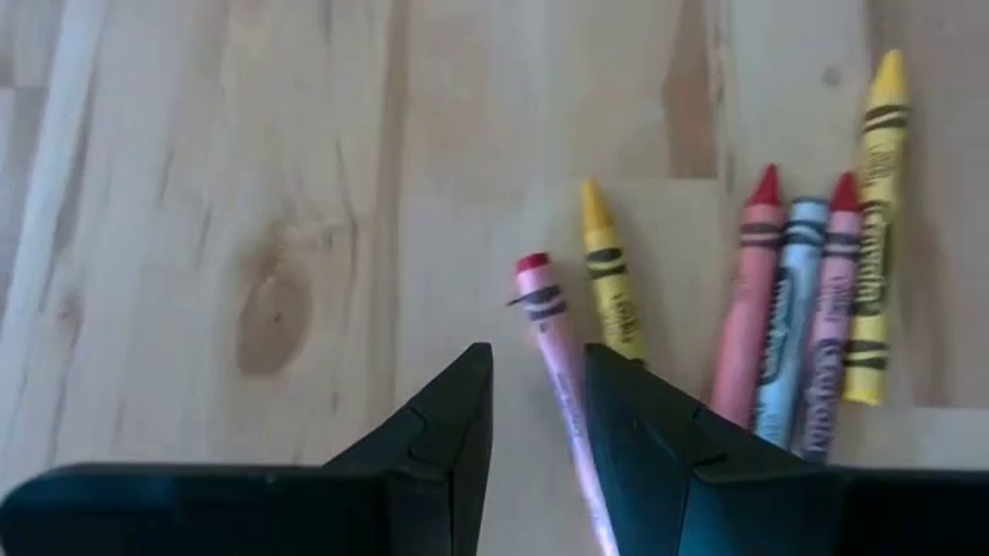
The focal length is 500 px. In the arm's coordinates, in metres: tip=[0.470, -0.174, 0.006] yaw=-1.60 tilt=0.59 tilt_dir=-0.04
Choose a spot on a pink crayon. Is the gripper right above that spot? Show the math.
Pink crayon: at (552, 348)
Going straight down, the gripper lands at: (540, 372)
Gap right in the picture: about 0.003 m
Gap up in the picture: about 0.005 m
Picture right, in the arm's axes = (cos(yaw), sin(yaw)) = (cos(-1.60), sin(-1.60)) = (-0.029, -1.000)
Picture up, in the arm's axes = (-sin(yaw), cos(yaw)) = (1.000, -0.029)
Move = gap right * picture right + gap up * picture up = 0.003 * (-0.029, -1.000) + 0.005 * (1.000, -0.029) = (0.005, -0.003) m
Target = tip + move = (0.470, -0.174) + (0.005, -0.003) = (0.475, -0.177) m
Distance to move = sqrt(0.005^2 + (-0.003)^2) = 0.006 m
Lined up (within 0.02 m)? 0.006 < 0.02, so yes
